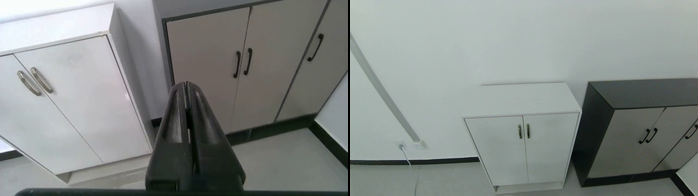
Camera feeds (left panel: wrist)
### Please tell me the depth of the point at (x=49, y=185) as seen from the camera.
1048 mm

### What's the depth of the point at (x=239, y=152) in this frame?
1156 mm

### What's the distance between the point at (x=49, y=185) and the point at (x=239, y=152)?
1182 mm

